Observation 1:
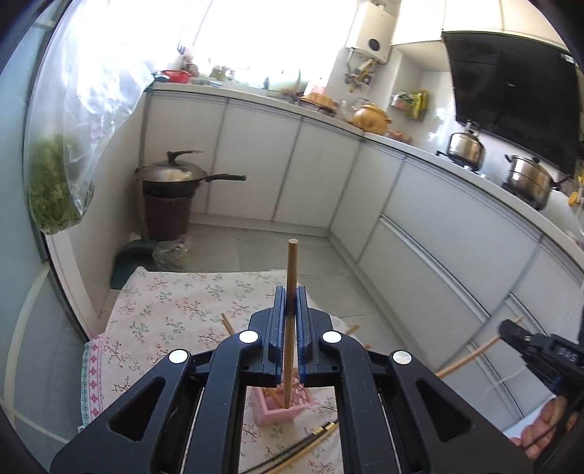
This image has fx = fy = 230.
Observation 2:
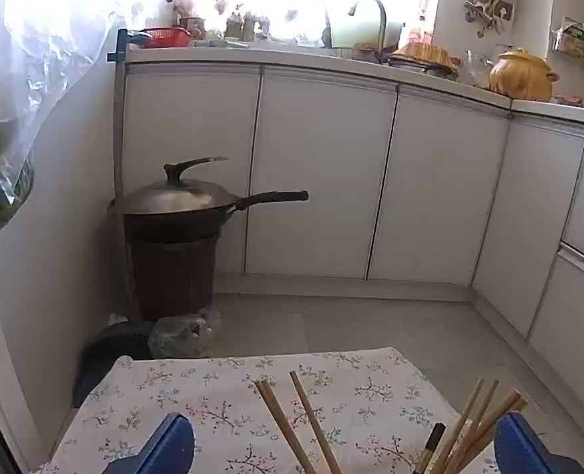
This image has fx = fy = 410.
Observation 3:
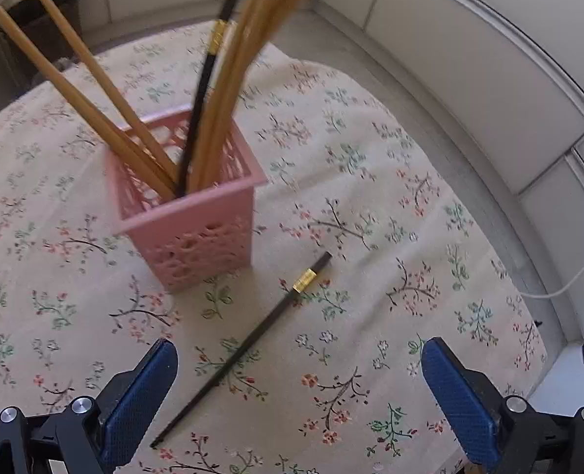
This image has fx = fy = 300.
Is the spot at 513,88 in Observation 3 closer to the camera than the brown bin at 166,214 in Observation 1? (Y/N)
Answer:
Y.
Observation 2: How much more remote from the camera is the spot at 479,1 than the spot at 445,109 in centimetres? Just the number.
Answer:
30.5
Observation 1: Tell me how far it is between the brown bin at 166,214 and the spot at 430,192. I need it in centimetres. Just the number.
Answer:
112.5
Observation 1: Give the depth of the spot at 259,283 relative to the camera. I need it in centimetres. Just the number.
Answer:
59.9
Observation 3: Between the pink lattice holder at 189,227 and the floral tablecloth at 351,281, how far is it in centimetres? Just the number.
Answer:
13.7
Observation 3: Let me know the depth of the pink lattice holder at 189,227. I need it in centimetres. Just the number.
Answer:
15.1
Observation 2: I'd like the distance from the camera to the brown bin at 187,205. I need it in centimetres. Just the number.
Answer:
92.7
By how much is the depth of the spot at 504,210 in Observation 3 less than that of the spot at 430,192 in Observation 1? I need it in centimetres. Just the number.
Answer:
12.8
